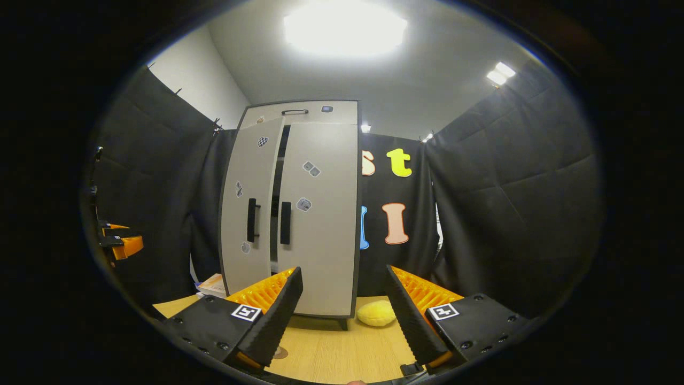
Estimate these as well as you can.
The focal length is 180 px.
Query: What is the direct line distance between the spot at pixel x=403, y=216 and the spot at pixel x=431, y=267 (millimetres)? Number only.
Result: 480
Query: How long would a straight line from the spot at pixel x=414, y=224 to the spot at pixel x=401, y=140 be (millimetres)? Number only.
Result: 774
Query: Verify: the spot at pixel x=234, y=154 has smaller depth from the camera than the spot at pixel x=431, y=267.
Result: Yes
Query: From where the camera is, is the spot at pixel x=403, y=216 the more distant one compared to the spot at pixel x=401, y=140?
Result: No
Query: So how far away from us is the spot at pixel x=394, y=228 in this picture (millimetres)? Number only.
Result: 1071
